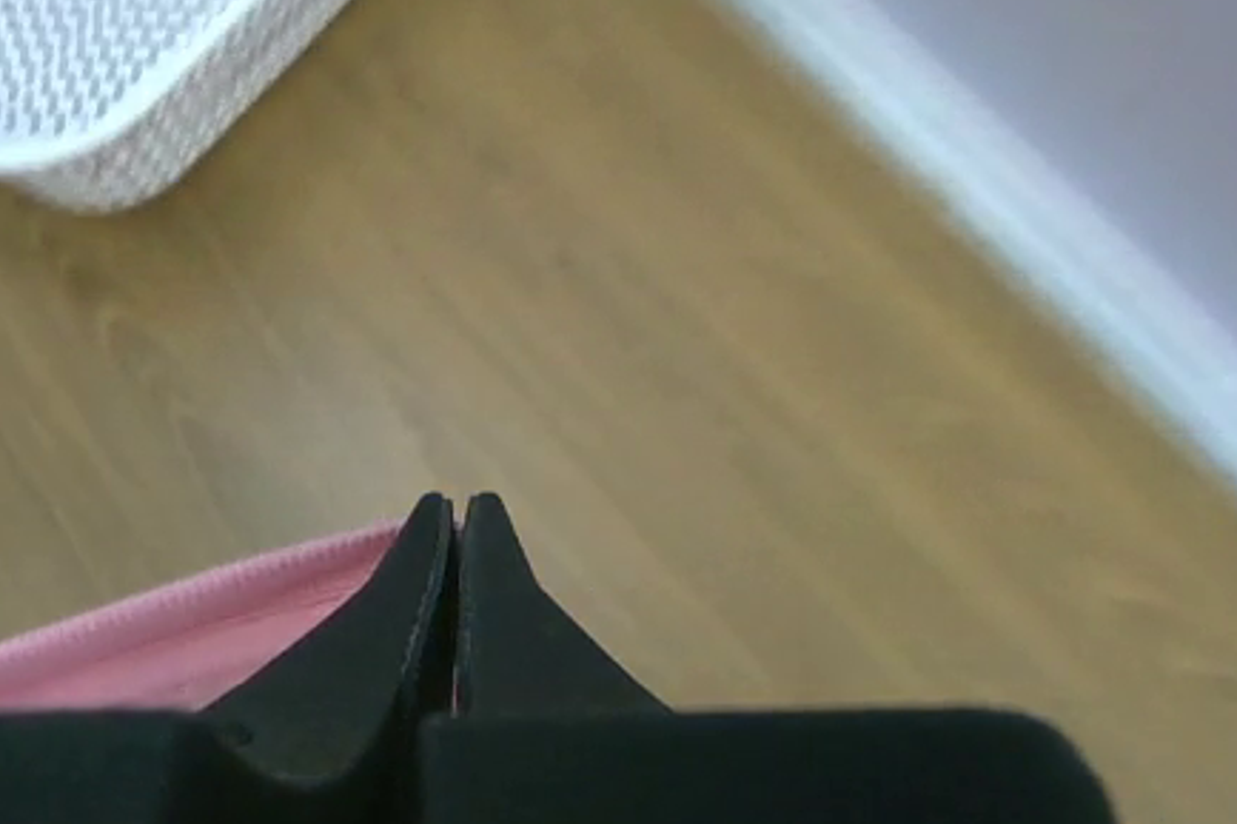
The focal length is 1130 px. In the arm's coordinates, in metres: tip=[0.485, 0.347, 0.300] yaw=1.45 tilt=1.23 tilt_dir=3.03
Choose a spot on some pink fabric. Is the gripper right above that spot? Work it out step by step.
Pink fabric: at (178, 642)
Where the gripper would land: (515, 698)
Offset right in the image ≈ -0.131 m
Offset up in the image ≈ 0.022 m
Image right, in the arm's axes = (cos(yaw), sin(yaw)) = (cos(1.45), sin(1.45)) = (0.121, 0.993)
Image up, in the arm's axes = (-sin(yaw), cos(yaw)) = (-0.993, 0.121)
Move = offset right × image right + offset up × image up = -0.131 × (0.121, 0.993) + 0.022 × (-0.993, 0.121) = (-0.038, -0.127) m
New position = tip + move = (0.485, 0.347) + (-0.038, -0.127) = (0.447, 0.220) m
Length of the move = √((-0.038)² + (-0.127)²) = 0.133 m
Lined up (within 0.02 m)? 0.133 ≥ 0.02, so no
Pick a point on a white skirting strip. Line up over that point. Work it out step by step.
White skirting strip: at (1021, 209)
Where the gripper would land: (515, 698)
Offset right in the image ≈ 0.222 m
Offset up in the image ≈ 0.200 m
Image right, in the arm's axes = (cos(yaw), sin(yaw)) = (cos(1.45), sin(1.45)) = (0.121, 0.993)
Image up, in the arm's axes = (-sin(yaw), cos(yaw)) = (-0.993, 0.121)
Move = offset right × image right + offset up × image up = 0.222 × (0.121, 0.993) + 0.200 × (-0.993, 0.121) = (-0.172, 0.245) m
New position = tip + move = (0.485, 0.347) + (-0.172, 0.245) = (0.313, 0.592) m
Length of the move = √((-0.172)² + 0.245²) = 0.299 m
Lined up before moving (within 0.02 m)? 0.299 ≥ 0.02, so no
